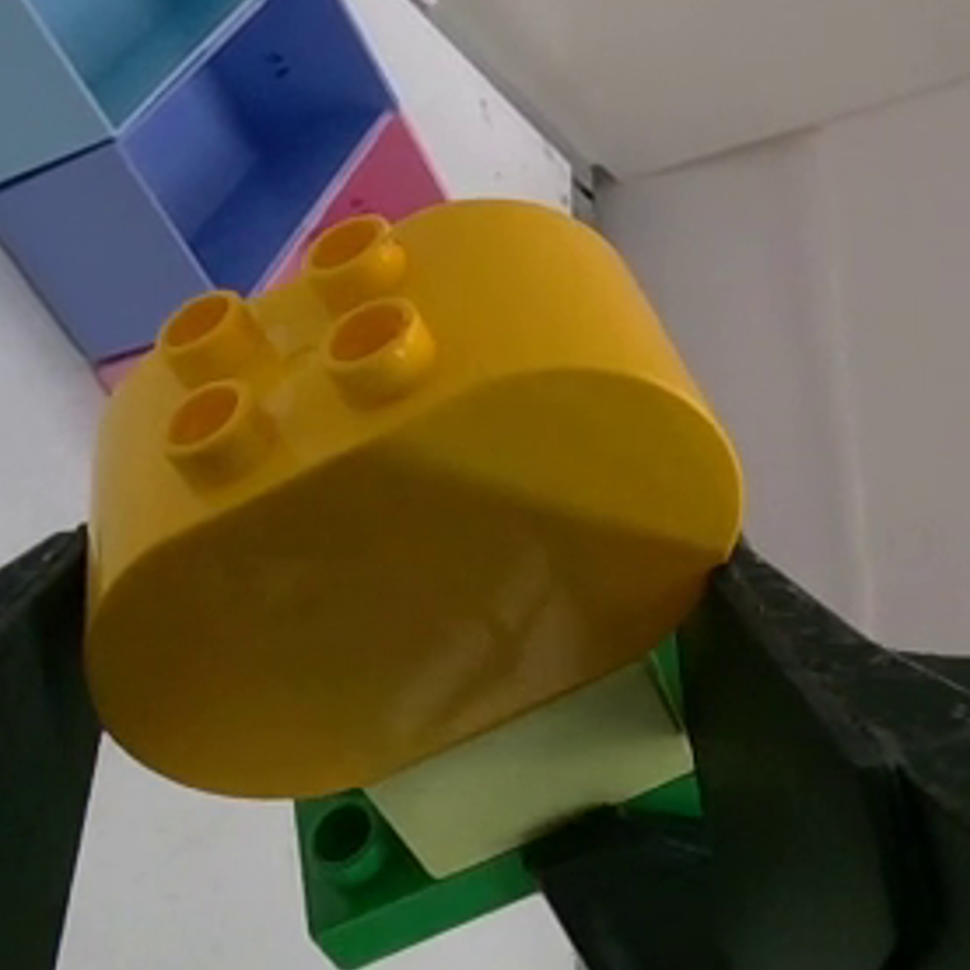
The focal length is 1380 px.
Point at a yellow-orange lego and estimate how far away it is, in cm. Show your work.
Pixel: (421, 485)
Edge pixels: (88, 642), (670, 351)
Size in the image = √((670 − 88)² + (642 − 351)²) = 651 px
Actual size ≈ 5.8 cm
Distance = focal length × actual size / size in the image = 1380 × 5.8 / 651 = 12.3 cm
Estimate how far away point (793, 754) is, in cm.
10.2
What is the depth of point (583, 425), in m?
0.12
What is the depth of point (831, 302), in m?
0.87
